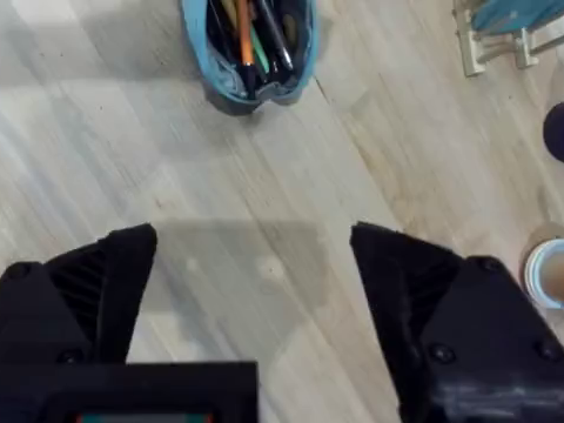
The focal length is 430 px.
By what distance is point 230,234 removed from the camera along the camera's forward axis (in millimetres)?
445

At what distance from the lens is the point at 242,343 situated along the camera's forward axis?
451mm

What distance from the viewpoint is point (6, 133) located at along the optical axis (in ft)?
1.288

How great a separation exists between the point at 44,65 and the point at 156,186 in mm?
158

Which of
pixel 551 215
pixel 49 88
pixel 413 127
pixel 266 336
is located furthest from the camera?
pixel 551 215

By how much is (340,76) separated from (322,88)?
2.4 centimetres

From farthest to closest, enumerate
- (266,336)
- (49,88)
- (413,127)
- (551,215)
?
(551,215), (413,127), (266,336), (49,88)

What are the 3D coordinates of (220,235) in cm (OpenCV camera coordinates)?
(-6.4, 2.5, 44.2)

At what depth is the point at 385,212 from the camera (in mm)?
483

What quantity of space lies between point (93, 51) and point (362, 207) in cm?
32.0

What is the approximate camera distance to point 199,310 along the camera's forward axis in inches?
17.31

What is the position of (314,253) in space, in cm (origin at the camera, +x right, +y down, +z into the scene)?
(3.4, 4.5, 46.6)

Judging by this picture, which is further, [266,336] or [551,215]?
[551,215]

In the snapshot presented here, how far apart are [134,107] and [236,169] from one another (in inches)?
4.71

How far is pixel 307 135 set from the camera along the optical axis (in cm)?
46.0

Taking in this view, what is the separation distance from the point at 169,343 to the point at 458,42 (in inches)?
17.92

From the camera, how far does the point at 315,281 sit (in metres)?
0.467

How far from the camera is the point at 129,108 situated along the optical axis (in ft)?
1.371

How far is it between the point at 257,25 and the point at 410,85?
7.20 inches

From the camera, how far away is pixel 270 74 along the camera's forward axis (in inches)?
16.69

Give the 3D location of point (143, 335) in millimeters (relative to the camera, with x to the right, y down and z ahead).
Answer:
(-140, 126, 428)

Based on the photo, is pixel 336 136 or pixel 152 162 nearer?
pixel 152 162
